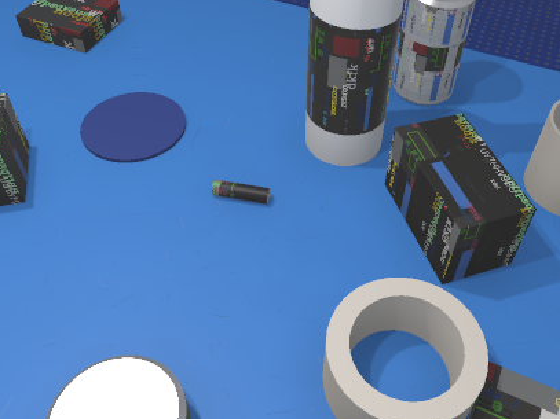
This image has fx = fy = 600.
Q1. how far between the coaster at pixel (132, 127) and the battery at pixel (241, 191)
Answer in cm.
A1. 14.6

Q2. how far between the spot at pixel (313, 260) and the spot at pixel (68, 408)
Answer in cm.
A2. 20.8

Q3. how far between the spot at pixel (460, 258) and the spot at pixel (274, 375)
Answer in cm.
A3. 16.5

